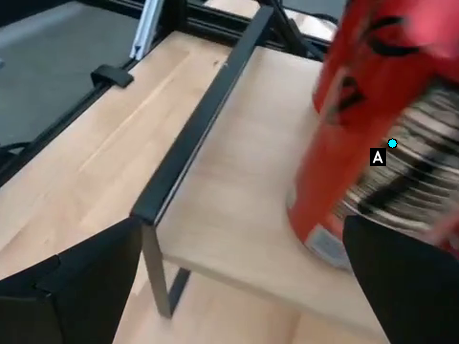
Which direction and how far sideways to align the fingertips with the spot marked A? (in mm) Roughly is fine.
Something like 44 millimeters to the right.

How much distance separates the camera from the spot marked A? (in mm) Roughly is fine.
Looks like 96 millimeters.

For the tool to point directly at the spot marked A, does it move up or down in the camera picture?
Up, in its own frame.

